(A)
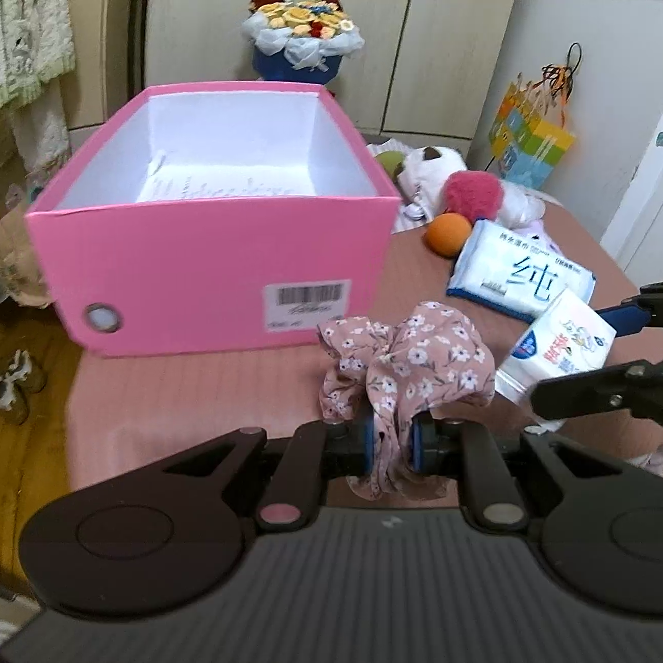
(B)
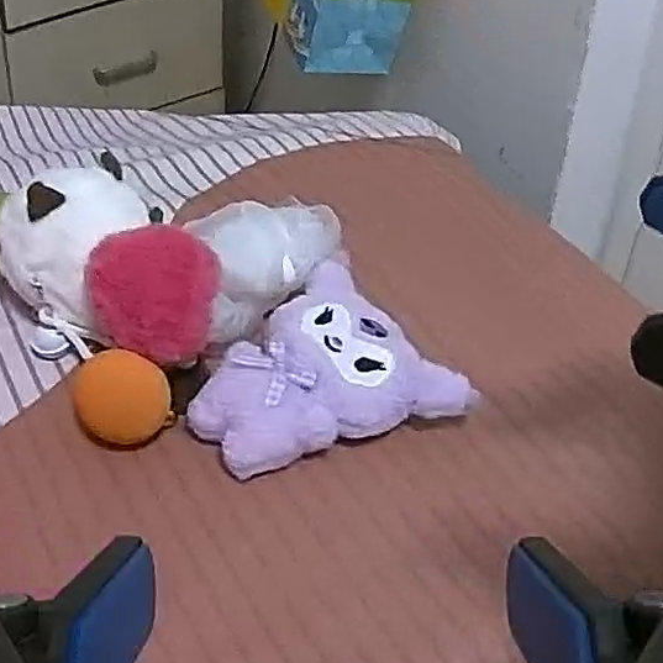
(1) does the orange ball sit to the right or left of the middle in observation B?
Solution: left
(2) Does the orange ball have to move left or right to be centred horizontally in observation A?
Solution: left
